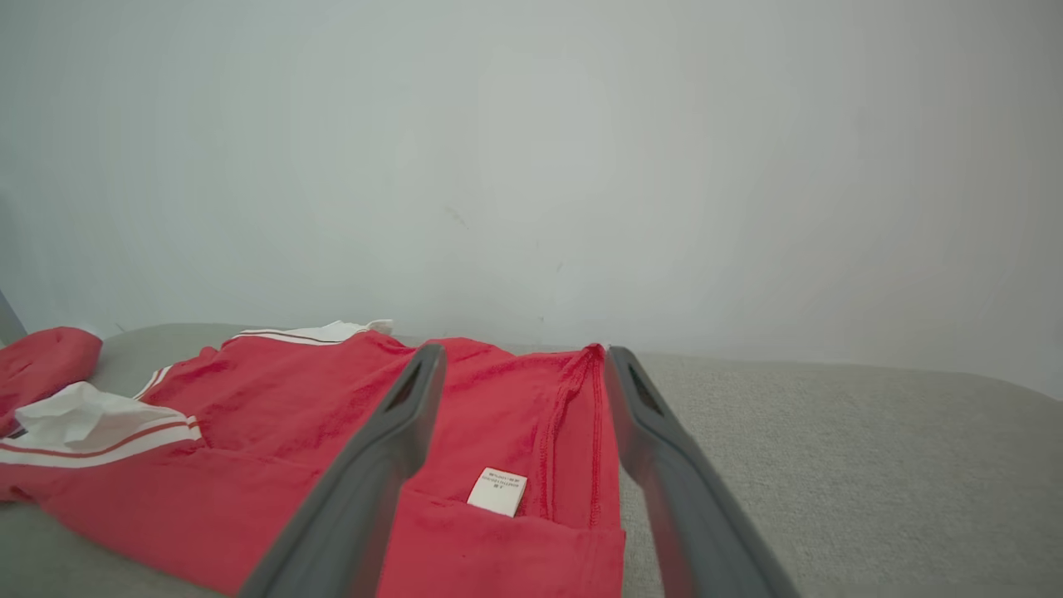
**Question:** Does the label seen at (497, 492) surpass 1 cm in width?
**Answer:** Yes

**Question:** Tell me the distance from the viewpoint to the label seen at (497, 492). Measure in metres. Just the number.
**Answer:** 0.227

